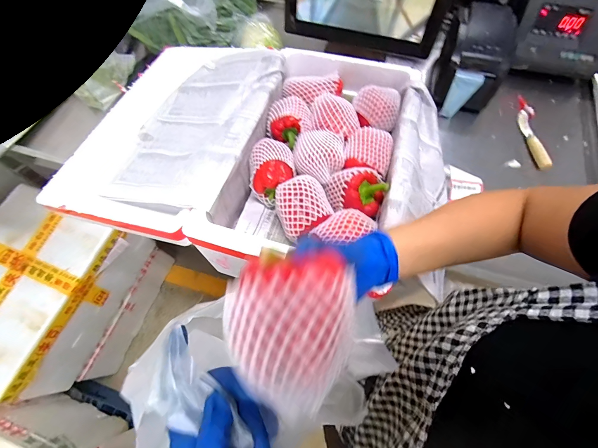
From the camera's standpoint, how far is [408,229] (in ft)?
1.022

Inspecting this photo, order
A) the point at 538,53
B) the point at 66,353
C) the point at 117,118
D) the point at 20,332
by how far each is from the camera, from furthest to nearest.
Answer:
the point at 66,353
the point at 20,332
the point at 538,53
the point at 117,118

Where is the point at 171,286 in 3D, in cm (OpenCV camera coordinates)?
(-65.1, 32.0, 139.2)

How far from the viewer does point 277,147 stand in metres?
0.487

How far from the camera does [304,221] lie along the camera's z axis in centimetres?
41.8

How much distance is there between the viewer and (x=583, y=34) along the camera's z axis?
2.254ft

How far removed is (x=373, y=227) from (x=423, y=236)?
0.329 ft

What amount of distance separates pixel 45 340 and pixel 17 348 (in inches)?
2.40

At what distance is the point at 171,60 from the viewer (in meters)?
0.637

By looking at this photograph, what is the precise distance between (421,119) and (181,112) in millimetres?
468

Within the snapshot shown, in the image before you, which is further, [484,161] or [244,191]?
[484,161]

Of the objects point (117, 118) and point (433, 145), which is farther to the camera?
point (117, 118)

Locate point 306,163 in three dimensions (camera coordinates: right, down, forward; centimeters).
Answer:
(1.3, -10.3, 46.2)

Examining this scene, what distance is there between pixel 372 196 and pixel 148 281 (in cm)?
117.8

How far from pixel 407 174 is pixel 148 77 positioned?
0.593 m

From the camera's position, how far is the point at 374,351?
0.330 m

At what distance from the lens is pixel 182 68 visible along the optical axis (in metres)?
0.625

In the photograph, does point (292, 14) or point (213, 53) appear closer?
point (213, 53)

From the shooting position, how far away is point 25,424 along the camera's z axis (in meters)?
0.823

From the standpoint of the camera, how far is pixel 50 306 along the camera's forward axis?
2.678 feet

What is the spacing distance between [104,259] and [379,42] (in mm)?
1105

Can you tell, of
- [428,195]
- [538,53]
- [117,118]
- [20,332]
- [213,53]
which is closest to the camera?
[428,195]

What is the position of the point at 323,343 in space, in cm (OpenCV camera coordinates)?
(1.6, 8.0, 18.2)
